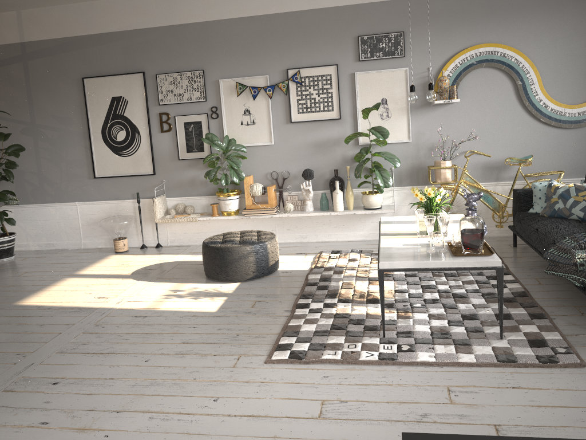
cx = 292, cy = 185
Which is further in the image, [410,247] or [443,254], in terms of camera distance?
[410,247]

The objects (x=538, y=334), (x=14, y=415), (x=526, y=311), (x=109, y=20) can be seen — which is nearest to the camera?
(x=14, y=415)

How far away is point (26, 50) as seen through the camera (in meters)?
6.27

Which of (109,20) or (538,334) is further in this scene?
(109,20)

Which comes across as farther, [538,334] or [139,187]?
[139,187]

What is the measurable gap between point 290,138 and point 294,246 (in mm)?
1235

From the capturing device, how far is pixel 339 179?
18.5 feet

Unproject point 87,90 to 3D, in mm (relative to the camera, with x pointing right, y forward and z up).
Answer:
(-2511, 6179, 1160)

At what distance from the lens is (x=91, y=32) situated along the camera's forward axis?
20.0 ft

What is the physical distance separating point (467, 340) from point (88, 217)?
16.4ft

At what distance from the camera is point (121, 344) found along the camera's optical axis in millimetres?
3401

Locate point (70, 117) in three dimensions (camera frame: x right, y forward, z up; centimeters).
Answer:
(-277, 629, 84)

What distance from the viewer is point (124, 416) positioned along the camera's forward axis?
99.6 inches

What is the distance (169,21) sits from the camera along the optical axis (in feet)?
19.4

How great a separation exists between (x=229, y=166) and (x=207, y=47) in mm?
1410

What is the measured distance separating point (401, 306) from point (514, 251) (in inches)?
74.3

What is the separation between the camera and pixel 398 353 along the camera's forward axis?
293 centimetres

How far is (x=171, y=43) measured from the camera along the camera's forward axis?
234 inches

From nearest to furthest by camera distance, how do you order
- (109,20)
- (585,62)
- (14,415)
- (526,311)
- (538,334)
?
1. (14,415)
2. (538,334)
3. (526,311)
4. (585,62)
5. (109,20)

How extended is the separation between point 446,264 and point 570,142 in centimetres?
318

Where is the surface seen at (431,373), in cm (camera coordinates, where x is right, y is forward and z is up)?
(75, 273, -101)

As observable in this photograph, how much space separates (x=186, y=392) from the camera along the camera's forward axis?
2718 millimetres

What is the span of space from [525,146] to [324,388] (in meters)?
3.88
